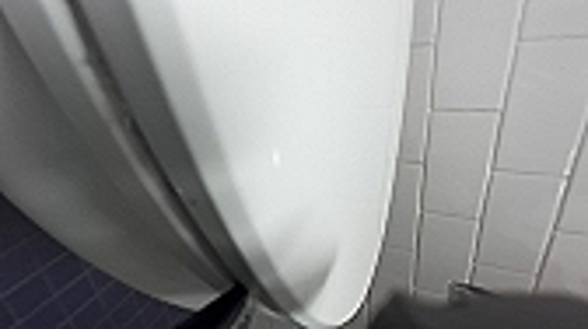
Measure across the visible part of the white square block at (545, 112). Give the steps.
True size ~ 13.8 cm
Edges: (535, 169), (558, 42)
Size in pixels = sqrt((558 - 535)**2 + (169 - 42)**2) = 129 px
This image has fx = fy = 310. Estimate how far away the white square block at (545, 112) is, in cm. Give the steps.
Distance = focal length * true size / size in pixels = 310 * 13.8 / 129 = 33.2 cm
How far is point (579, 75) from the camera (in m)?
0.315
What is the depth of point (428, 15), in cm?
34.6
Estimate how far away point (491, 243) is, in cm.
42.3
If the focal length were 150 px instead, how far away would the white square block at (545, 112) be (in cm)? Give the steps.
Distance = focal length * true size / size in pixels = 150 * 13.8 / 129 = 16.0 cm
